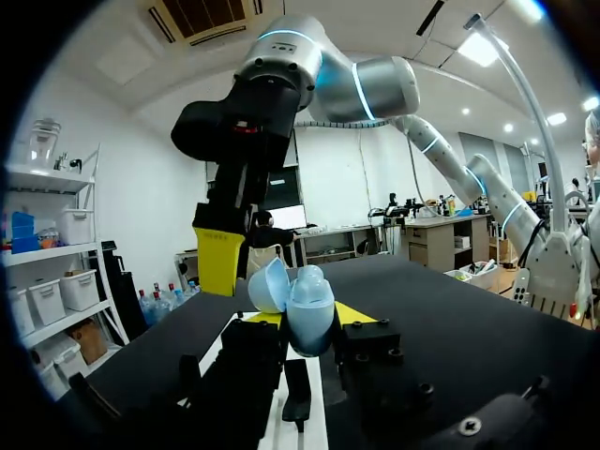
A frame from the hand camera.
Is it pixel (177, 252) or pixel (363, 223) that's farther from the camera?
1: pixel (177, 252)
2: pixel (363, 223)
2
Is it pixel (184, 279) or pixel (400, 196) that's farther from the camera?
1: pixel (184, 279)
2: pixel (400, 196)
2
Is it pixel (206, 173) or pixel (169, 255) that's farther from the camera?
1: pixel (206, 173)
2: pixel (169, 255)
1
